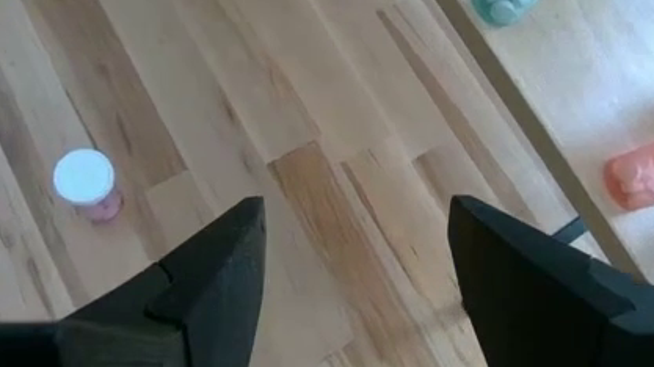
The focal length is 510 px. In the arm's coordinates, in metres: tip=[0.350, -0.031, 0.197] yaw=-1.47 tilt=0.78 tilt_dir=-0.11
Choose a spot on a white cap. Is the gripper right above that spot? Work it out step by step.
White cap: at (82, 173)
Where the gripper would land: (263, 296)
Gap right in the picture ≈ -0.095 m
Gap up in the picture ≈ 0.049 m
Picture right, in the arm's axes = (cos(yaw), sin(yaw)) = (cos(-1.47), sin(-1.47)) = (0.101, -0.995)
Picture up, in the arm's axes = (-sin(yaw), cos(yaw)) = (0.995, 0.101)
Move = gap right × picture right + gap up × picture up = -0.095 × (0.101, -0.995) + 0.049 × (0.995, 0.101) = (0.039, 0.099) m
New position = tip + move = (0.350, -0.031) + (0.039, 0.099) = (0.389, 0.068) m
Distance to move = √(0.039² + 0.099²) = 0.106 m
Lined up (within 0.02 m)? 0.106 ≥ 0.02, so no
